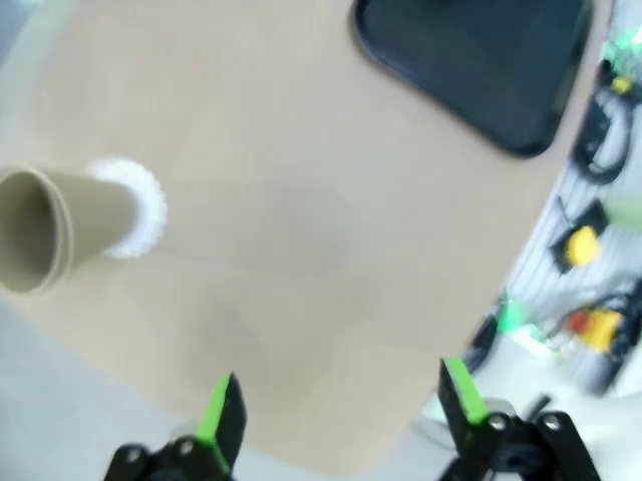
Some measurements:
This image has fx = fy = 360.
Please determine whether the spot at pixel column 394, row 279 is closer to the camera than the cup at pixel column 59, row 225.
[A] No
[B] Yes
[A]
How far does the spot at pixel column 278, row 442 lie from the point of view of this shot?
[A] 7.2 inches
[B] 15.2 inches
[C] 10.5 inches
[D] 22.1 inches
[B]
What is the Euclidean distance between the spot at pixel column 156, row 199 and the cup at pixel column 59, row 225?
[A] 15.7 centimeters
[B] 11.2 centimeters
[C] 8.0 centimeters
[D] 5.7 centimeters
[A]
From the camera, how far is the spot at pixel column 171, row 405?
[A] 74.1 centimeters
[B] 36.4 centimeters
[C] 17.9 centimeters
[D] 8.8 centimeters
[B]
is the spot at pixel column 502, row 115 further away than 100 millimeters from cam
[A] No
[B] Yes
[B]
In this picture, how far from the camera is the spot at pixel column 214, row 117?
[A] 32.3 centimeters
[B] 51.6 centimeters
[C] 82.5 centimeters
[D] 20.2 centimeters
[A]
